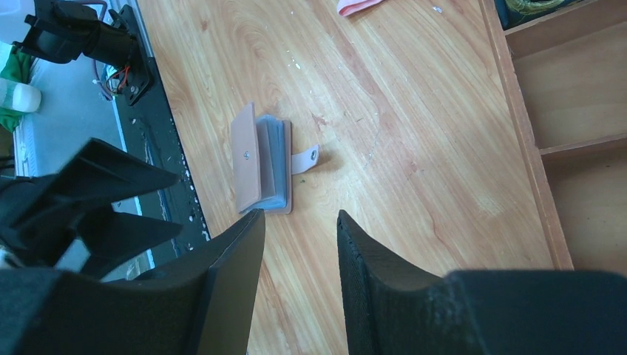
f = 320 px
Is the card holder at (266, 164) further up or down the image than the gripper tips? In the image, the card holder at (266, 164) appears further up.
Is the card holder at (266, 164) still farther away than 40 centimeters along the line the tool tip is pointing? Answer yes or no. no
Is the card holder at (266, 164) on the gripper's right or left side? Hmm, left.
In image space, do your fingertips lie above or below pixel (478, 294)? In the image, the fingertips are above pixel (478, 294).
